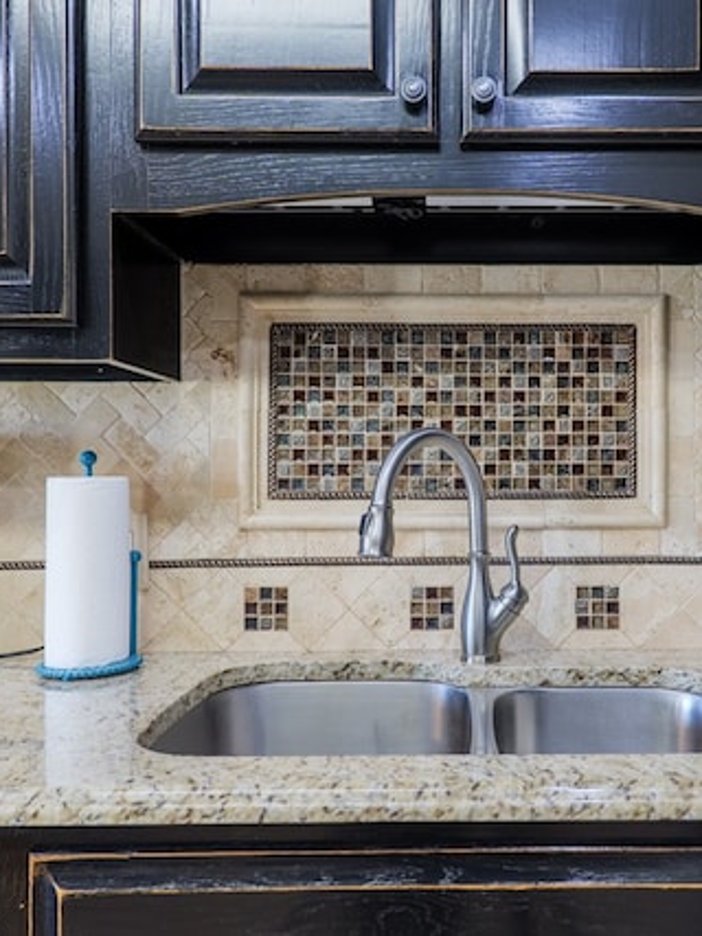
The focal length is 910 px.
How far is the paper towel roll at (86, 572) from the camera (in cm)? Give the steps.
Endpoints: (88, 476), (86, 668)
Actual span ≈ 26.1 cm
Apparent span = √((88 − 86)² + (668 − 476)²) = 192 px
Distance from the camera = focal length × actual span / apparent span = 910 × 26.1 / 192 = 123.7 cm
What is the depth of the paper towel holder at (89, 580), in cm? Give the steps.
Endpoints: (90, 450), (89, 679)
Actual span ≈ 32.5 cm
Apparent span = √((90 − 89)² + (679 − 450)²) = 229 px
Distance from the camera = focal length × actual span / apparent span = 910 × 32.5 / 229 = 129.1 cm
